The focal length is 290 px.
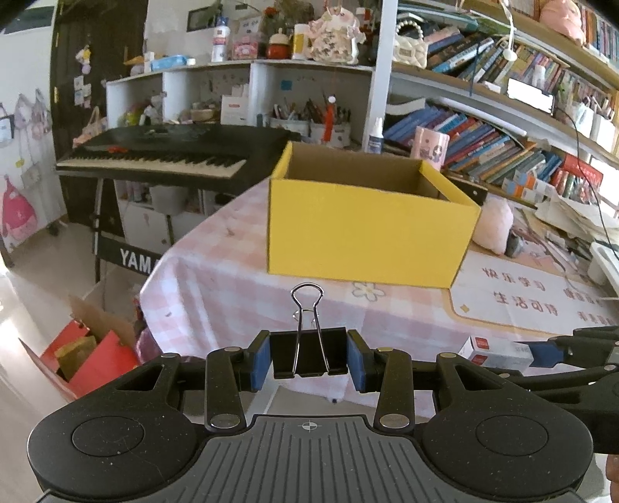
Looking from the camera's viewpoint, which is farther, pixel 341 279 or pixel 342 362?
pixel 341 279

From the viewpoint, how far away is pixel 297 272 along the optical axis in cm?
33.8

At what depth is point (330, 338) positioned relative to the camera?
135 mm

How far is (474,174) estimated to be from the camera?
2.564 feet

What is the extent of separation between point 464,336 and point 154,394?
318 millimetres

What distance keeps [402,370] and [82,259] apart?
2037 millimetres

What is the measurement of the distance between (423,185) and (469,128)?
489 millimetres

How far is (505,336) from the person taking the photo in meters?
0.284

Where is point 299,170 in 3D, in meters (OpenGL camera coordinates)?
(-0.020, 0.162, -0.472)

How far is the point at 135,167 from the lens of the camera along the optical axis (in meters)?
0.657

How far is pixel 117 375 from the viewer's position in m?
0.678

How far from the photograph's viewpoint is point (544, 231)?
59.7 cm

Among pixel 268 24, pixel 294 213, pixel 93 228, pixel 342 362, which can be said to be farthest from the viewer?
pixel 93 228

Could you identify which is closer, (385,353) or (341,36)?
(385,353)

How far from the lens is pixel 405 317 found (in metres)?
0.303

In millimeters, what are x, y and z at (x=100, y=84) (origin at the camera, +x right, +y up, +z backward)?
(-1261, 1083, -1114)

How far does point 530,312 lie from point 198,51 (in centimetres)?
143.9

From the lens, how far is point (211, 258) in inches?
13.96

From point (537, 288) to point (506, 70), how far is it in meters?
0.692

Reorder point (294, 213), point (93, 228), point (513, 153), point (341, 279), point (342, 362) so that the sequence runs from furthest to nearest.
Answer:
1. point (93, 228)
2. point (513, 153)
3. point (341, 279)
4. point (294, 213)
5. point (342, 362)

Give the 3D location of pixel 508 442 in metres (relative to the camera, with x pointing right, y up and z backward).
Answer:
(0.044, -0.039, -0.044)

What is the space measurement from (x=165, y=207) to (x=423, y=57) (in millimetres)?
1121

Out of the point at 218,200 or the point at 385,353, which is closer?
the point at 385,353
